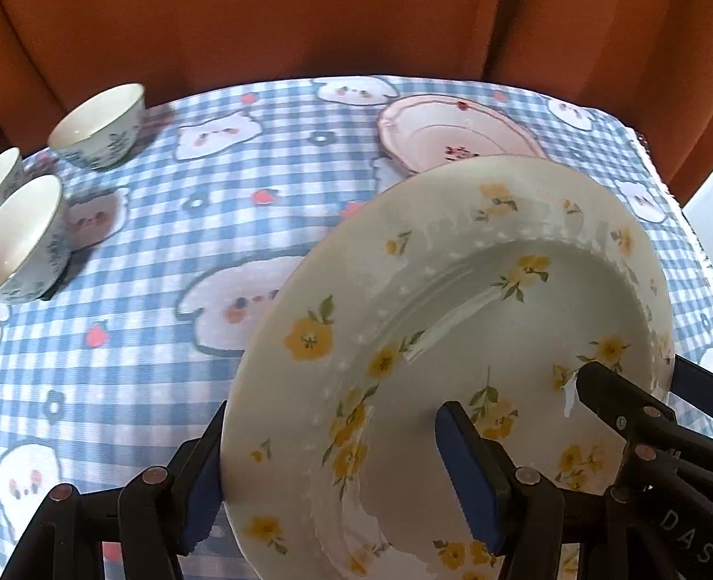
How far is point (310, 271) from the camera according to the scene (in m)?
0.088

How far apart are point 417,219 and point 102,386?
0.232m

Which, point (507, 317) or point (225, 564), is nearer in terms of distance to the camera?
point (507, 317)

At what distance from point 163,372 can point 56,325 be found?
0.123 m

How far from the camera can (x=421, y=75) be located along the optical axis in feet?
1.304

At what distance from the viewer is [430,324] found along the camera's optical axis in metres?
0.106

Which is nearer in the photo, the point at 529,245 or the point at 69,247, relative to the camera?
the point at 529,245

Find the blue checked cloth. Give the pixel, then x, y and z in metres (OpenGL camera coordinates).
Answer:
[224,236], at (-0.102, 0.043, -0.256)

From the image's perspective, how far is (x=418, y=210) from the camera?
8.8 cm

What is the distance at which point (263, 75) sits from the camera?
14.60 inches

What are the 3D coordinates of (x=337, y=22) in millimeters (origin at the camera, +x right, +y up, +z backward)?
(-18, 316, -321)

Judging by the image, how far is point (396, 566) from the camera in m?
0.097

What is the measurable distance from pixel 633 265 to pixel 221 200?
287 mm

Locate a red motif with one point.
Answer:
(457, 153)

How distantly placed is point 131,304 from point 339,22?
37.2 centimetres

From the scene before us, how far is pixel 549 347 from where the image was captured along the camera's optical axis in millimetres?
121

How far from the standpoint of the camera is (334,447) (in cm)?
9.5

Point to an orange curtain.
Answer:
(280, 3)

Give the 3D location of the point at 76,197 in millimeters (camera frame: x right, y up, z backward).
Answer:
(-303, 108, -280)
